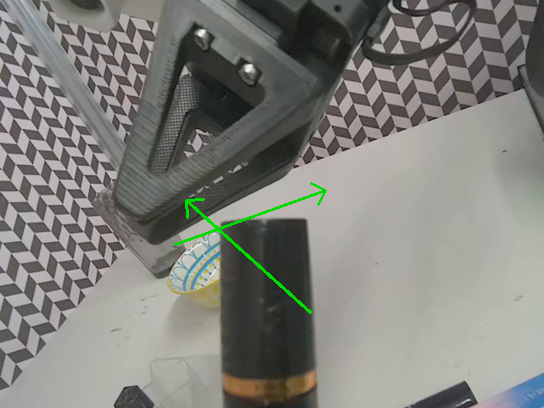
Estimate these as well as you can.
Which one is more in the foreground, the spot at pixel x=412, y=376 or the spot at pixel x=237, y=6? The spot at pixel x=237, y=6
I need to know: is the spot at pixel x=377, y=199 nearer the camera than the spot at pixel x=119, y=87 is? Yes
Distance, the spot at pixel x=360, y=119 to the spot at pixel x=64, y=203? 53.8 cm
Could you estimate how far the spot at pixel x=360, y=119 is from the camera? 71.2 cm
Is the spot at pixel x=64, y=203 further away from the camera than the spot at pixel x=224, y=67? Yes
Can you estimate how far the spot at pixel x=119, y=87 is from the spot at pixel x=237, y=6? 72.8 cm
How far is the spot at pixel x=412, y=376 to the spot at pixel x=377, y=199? 22.1 cm
